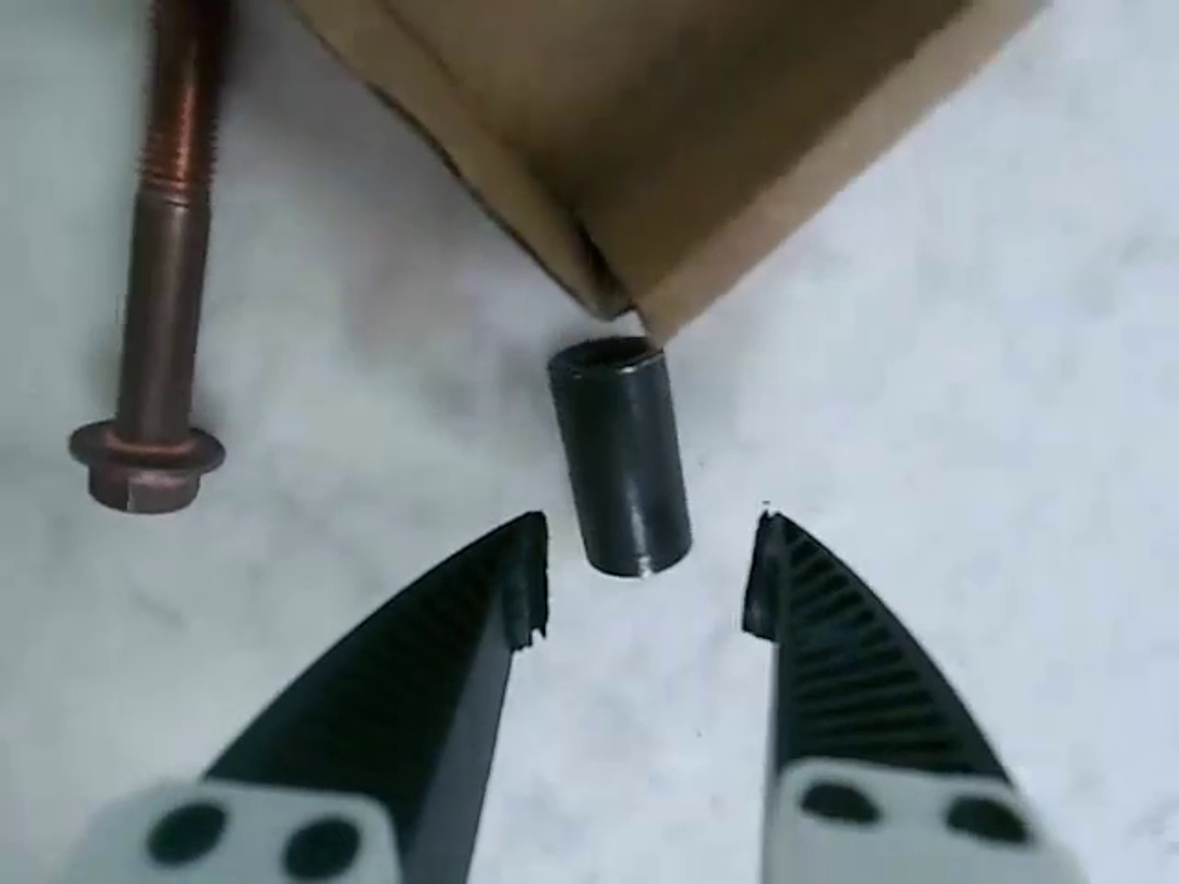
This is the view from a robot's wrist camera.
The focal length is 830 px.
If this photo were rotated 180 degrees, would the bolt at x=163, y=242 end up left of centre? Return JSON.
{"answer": "no"}
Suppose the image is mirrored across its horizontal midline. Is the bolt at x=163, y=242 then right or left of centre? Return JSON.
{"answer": "left"}
